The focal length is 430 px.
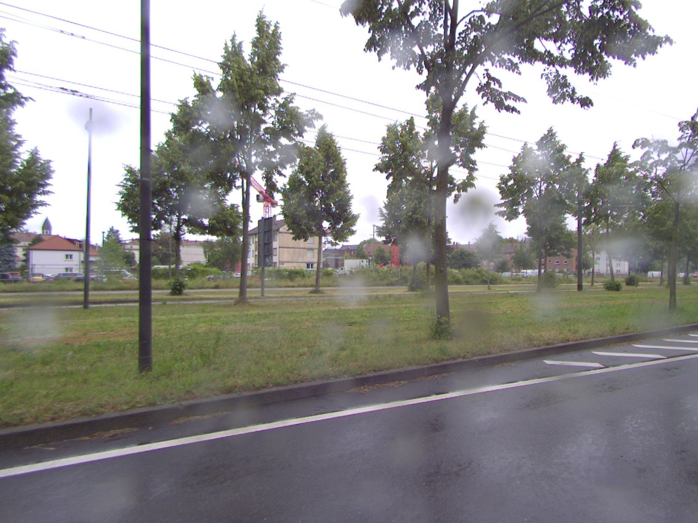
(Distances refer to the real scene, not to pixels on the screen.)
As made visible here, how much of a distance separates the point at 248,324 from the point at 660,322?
1013cm

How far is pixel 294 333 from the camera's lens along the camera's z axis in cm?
936

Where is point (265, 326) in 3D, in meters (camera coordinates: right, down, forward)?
(-2.06, 1.55, 10.71)

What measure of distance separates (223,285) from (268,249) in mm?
12848

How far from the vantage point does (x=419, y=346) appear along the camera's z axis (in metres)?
7.52

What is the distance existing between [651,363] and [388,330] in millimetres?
5059

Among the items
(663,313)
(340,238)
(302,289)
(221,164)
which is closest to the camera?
(663,313)

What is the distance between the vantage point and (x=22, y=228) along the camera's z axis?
22447mm

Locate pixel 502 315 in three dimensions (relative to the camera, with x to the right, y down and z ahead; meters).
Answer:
(4.57, 1.54, 12.81)

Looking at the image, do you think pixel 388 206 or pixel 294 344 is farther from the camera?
pixel 388 206

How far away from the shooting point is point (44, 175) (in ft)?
74.5

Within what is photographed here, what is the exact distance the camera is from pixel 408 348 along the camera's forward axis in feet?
24.0

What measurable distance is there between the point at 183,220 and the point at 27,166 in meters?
8.34

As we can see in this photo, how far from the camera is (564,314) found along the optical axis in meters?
12.7

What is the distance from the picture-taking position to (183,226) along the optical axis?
28.2m

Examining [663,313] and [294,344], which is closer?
[294,344]

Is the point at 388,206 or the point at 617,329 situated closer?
the point at 617,329

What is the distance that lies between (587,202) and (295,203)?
74.8 ft

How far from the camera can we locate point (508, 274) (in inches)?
2511

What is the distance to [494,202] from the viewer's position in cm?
2920

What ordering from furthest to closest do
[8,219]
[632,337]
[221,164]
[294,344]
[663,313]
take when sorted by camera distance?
[8,219]
[221,164]
[663,313]
[632,337]
[294,344]

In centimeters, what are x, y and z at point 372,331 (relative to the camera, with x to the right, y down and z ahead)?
(53, 155, 999)

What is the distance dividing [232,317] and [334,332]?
447cm
